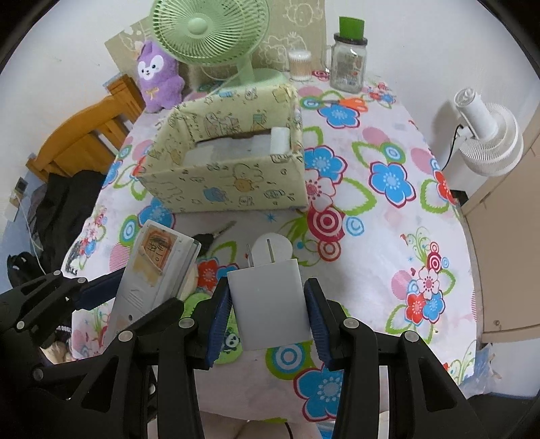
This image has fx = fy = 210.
What's the distance between the white plug adapter located at 270,304 and the counter located at 387,236?

about 8.3 inches

Work out how far the open yellow-green box located at 233,182 is from the spot at 219,146.

about 6.2 inches

The open yellow-green box located at 233,182 vs the white plug adapter located at 270,304, which is nearer the lens?

the white plug adapter

Depth estimate for the spot at 346,212, please.

about 10.3 inches

Which is nearer in depth, the spot at 131,268 or the counter located at 387,236?

the spot at 131,268

Seen from the camera, which is farther off, the black key located at 211,236 or the purple plush toy located at 156,79?

the purple plush toy

Estimate how far from the lens the spot at 379,305 is.

about 8.3 inches

Give the depth of the white oval case located at 273,248 relative to the camera.

about 9.5 inches

